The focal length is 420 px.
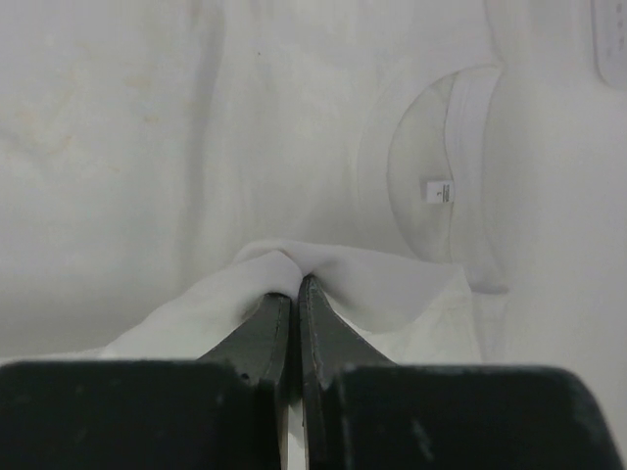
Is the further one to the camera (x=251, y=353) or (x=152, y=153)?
(x=152, y=153)

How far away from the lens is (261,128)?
0.878ft

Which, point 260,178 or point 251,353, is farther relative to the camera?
point 260,178

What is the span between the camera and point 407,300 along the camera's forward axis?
0.680ft

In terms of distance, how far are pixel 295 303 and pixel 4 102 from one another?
0.254m

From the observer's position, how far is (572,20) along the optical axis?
284mm

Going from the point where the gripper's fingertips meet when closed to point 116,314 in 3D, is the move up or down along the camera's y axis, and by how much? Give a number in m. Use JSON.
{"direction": "down", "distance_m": 0.033}

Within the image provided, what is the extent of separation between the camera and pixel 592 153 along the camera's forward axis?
0.287 metres

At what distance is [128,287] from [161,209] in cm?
5.3

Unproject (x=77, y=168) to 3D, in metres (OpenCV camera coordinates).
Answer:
(-0.147, -0.041, 0.259)

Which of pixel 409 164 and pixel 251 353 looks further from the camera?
pixel 409 164

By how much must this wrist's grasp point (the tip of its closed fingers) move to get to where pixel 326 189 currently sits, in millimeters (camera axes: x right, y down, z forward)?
(14, -47, 122)

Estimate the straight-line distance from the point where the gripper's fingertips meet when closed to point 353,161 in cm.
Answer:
14.3

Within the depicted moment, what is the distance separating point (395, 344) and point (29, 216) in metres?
0.245

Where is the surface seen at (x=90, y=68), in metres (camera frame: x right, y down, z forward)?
(-0.139, -0.104, 0.258)

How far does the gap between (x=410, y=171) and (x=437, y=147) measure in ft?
0.078

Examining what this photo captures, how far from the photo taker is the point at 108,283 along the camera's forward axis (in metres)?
0.261

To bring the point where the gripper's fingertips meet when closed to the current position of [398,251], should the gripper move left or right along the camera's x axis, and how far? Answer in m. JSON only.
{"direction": "right", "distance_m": 0.060}

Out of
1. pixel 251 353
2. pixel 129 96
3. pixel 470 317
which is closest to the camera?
pixel 251 353

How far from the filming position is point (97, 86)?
0.849 feet

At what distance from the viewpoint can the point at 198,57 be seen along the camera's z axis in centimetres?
26.4

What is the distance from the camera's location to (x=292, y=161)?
269 mm

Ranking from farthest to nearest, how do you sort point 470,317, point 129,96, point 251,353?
point 470,317 → point 129,96 → point 251,353

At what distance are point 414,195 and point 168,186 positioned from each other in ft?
0.518

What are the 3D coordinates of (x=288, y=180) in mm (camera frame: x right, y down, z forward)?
(-16, -34, 269)

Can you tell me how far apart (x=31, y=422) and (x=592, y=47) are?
0.356 m

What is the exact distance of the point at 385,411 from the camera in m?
0.032
